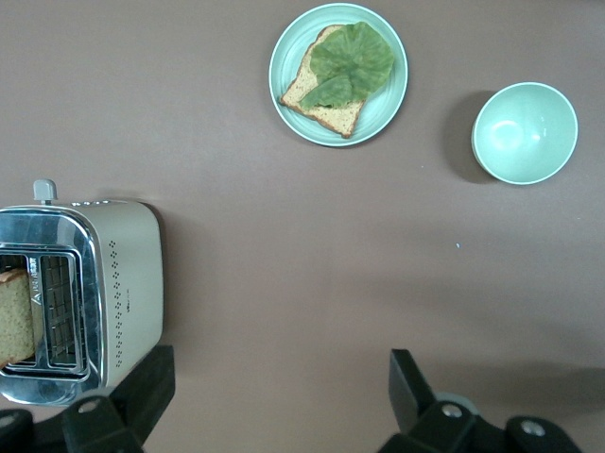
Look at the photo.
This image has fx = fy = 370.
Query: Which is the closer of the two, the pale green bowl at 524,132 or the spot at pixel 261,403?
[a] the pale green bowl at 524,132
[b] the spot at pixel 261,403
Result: a
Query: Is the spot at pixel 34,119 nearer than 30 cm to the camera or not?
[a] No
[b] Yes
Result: a
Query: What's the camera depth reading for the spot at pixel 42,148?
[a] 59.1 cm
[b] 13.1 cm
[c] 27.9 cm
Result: a
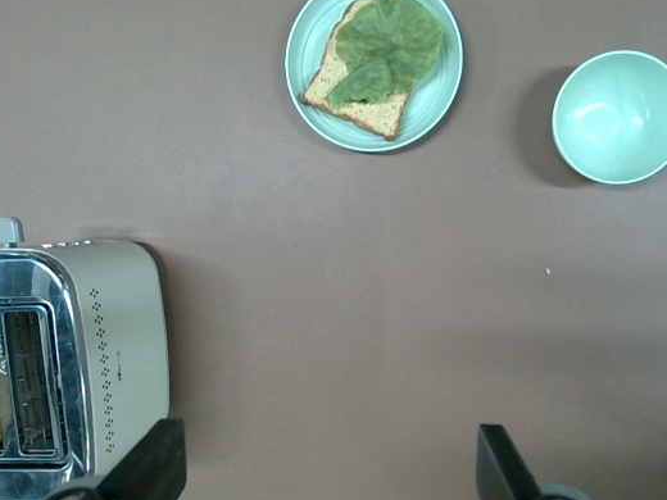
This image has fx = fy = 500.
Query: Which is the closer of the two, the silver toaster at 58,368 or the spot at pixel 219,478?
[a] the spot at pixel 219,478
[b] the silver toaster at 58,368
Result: b
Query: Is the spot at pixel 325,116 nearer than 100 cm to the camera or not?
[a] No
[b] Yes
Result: b
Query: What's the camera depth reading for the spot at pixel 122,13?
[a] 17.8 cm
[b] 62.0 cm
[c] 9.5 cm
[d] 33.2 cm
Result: b
